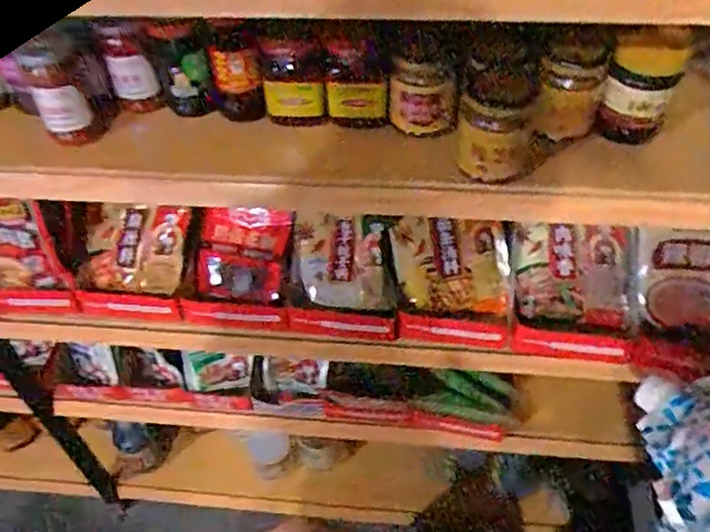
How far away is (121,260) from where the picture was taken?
93.9 centimetres

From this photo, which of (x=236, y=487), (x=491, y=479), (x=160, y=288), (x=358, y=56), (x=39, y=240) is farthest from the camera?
(x=236, y=487)

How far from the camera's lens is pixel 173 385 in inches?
44.38

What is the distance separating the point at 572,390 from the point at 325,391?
397 millimetres

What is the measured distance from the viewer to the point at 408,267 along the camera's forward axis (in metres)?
0.897

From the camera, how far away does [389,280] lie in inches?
35.59

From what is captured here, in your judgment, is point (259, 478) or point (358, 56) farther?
point (259, 478)

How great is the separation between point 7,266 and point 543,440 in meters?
0.880

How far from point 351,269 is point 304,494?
27.89 inches

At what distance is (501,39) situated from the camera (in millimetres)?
555

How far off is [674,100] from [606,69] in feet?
0.352

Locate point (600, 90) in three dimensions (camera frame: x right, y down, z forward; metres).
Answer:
(0.254, -0.182, 0.669)

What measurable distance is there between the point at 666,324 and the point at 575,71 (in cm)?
41.2

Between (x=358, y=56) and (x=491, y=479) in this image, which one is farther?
(x=491, y=479)

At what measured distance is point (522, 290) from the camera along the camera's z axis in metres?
0.909

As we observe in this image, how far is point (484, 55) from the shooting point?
57.0cm

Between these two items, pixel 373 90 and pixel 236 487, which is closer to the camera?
pixel 373 90

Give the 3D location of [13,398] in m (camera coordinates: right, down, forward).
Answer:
(-0.622, 0.242, 1.148)

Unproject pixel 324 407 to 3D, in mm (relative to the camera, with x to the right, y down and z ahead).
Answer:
(-53, 243, 1098)

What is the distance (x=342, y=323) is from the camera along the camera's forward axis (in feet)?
2.969

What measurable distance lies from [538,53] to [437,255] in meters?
0.363

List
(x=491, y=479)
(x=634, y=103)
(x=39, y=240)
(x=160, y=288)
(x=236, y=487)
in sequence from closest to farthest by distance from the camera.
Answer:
(x=634, y=103) → (x=39, y=240) → (x=160, y=288) → (x=491, y=479) → (x=236, y=487)

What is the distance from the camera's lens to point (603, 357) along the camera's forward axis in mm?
896
